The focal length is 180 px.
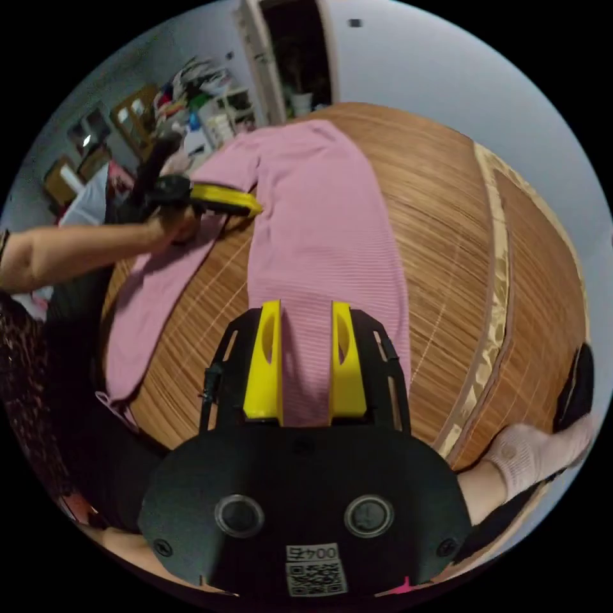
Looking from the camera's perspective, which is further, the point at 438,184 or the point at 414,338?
the point at 438,184

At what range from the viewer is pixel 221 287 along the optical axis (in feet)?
0.842

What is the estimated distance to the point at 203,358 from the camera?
0.224 m

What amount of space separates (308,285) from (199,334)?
0.177 metres

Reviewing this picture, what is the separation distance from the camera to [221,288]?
256 millimetres

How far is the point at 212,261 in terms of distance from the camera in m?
0.277

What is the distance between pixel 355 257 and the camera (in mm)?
243

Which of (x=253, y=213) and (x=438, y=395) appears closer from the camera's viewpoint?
(x=438, y=395)

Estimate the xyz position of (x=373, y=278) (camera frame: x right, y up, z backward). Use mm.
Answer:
(90, 43, -229)

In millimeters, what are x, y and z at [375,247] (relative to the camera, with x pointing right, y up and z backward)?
(101, 93, -244)

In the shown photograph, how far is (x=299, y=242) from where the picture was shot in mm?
261

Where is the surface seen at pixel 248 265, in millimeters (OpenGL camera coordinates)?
(-89, 68, -258)

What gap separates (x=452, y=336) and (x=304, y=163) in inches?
17.94

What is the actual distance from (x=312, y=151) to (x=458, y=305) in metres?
0.479

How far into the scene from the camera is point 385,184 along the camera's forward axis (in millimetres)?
291

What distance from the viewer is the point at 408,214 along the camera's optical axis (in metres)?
0.259

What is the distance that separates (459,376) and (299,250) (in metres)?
0.286

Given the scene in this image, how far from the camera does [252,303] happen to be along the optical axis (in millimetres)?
236

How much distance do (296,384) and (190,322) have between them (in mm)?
190

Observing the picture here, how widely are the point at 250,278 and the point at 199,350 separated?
130 millimetres

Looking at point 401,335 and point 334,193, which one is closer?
point 401,335
